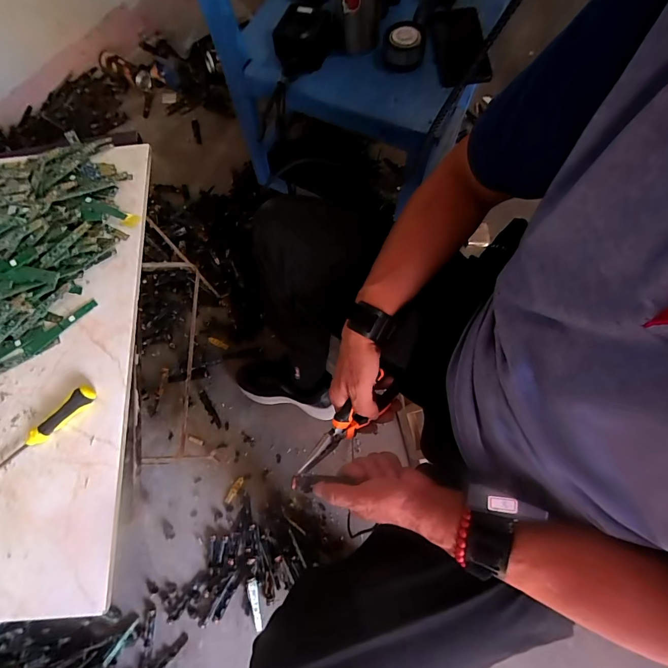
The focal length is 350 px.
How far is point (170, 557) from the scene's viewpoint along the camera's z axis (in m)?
0.743

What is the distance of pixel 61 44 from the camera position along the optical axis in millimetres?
885

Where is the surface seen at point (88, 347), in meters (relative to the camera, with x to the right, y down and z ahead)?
(-0.301, 0.016, 0.431)

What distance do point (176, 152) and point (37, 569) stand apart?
0.955m

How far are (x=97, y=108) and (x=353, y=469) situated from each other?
1.213 metres

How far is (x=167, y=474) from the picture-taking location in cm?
78.3

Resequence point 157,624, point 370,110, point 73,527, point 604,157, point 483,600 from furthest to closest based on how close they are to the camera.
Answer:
point 157,624 > point 370,110 > point 73,527 > point 483,600 > point 604,157

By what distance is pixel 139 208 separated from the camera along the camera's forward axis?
1.624 feet

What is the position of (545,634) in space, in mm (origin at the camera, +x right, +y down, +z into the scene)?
(193, 274, 321)

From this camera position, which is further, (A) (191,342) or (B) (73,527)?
(A) (191,342)

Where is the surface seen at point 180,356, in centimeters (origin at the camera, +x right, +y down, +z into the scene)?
(-37.9, 5.5, 87.2)

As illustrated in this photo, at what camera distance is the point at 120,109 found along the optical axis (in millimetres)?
998

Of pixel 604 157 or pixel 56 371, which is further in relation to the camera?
pixel 56 371

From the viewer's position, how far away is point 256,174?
0.866m

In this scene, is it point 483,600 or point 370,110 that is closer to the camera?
point 483,600

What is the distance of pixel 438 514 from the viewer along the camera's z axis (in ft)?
1.111

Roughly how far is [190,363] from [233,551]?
43.0 centimetres

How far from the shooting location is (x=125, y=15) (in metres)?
0.905

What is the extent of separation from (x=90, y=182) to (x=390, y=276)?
438 mm

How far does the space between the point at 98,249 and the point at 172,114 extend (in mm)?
735

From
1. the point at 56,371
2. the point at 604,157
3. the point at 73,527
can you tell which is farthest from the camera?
the point at 56,371

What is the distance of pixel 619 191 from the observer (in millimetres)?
226

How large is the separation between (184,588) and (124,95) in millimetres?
1256
